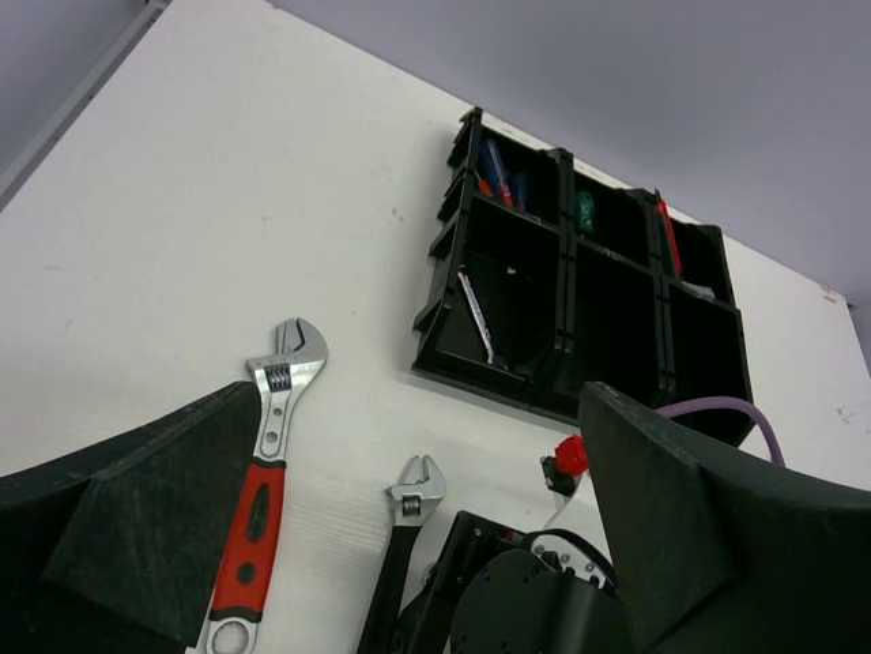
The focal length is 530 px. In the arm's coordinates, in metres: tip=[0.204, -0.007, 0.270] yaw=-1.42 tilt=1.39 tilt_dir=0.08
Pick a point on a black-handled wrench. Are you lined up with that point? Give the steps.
Black-handled wrench: pixel (398, 552)
Where the gripper would land if it went straight down: (277, 529)
Error right in the image ≈ 0.092 m
Error up in the image ≈ -0.011 m
Image right, in the arm's axes = (cos(yaw), sin(yaw)) = (cos(-1.42), sin(-1.42)) = (0.150, -0.989)
Image up, in the arm's axes = (-sin(yaw), cos(yaw)) = (0.989, 0.150)
Move = error right × image right + error up × image up = 0.092 × (0.150, -0.989) + (-0.011) × (0.989, 0.150) = (0.003, -0.093) m
Target = tip + move = (0.204, -0.007) + (0.003, -0.093) = (0.207, -0.100) m
Distance to move = √(0.003² + (-0.093)²) = 0.093 m
Lined up (within 0.02 m)? 0.093 ≥ 0.02, so no
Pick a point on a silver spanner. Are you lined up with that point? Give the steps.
Silver spanner: pixel (475, 312)
Where the gripper would land if it went straight down: (277, 529)
Error right in the image ≈ 0.167 m
Error up in the image ≈ 0.219 m
Image right, in the arm's axes = (cos(yaw), sin(yaw)) = (cos(-1.42), sin(-1.42)) = (0.150, -0.989)
Image up, in the arm's axes = (-sin(yaw), cos(yaw)) = (0.989, 0.150)
Move = error right × image right + error up × image up = 0.167 × (0.150, -0.989) + 0.219 × (0.989, 0.150) = (0.242, -0.132) m
Target = tip + move = (0.204, -0.007) + (0.242, -0.132) = (0.446, -0.139) m
Distance to move = √(0.242² + (-0.132)²) = 0.276 m
Lined up (within 0.02 m)? 0.276 ≥ 0.02, so no
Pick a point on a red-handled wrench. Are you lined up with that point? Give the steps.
Red-handled wrench: pixel (255, 512)
Where the gripper would land if it went straight down: (277, 529)
Error right in the image ≈ -0.018 m
Error up in the image ≈ 0.010 m
Image right, in the arm's axes = (cos(yaw), sin(yaw)) = (cos(-1.42), sin(-1.42)) = (0.150, -0.989)
Image up, in the arm's axes = (-sin(yaw), cos(yaw)) = (0.989, 0.150)
Move = error right × image right + error up × image up = -0.018 × (0.150, -0.989) + 0.010 × (0.989, 0.150) = (0.007, 0.019) m
Target = tip + move = (0.204, -0.007) + (0.007, 0.019) = (0.211, 0.012) m
Distance to move = √(0.007² + 0.019²) = 0.02025 m
Lined up (within 0.02 m)? 0.02025 ≥ 0.02, so no
